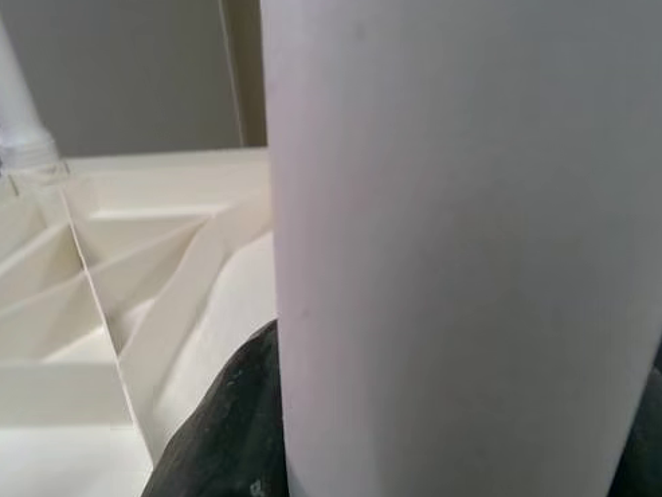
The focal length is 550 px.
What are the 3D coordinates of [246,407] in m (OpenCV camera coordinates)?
(-0.010, 0.019, 0.064)

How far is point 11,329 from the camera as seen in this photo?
0.305 metres

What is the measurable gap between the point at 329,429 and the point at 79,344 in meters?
0.286

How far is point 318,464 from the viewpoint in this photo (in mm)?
56

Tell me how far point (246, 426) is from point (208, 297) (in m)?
0.284

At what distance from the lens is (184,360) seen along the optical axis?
0.283 metres

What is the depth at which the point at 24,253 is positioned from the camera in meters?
0.398

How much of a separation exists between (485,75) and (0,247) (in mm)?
433

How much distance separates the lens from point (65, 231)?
410mm

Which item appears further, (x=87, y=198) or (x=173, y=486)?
(x=87, y=198)

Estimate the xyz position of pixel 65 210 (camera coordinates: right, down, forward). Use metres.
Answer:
(-0.204, -0.029, 0.433)

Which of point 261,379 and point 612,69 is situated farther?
point 261,379

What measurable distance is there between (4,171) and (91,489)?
349mm

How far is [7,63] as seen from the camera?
44.4 centimetres

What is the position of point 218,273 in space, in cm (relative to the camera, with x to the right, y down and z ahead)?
(-7.4, 1.7, 36.7)

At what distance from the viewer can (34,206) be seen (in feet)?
1.434

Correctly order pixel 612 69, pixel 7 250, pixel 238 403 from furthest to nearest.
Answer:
pixel 7 250
pixel 238 403
pixel 612 69

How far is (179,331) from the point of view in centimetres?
29.7

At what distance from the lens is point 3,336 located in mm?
301

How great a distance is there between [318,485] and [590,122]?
44 mm

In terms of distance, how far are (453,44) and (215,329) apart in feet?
0.914

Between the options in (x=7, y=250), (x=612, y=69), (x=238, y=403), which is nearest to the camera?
(x=612, y=69)

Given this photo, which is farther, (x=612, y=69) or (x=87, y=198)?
(x=87, y=198)
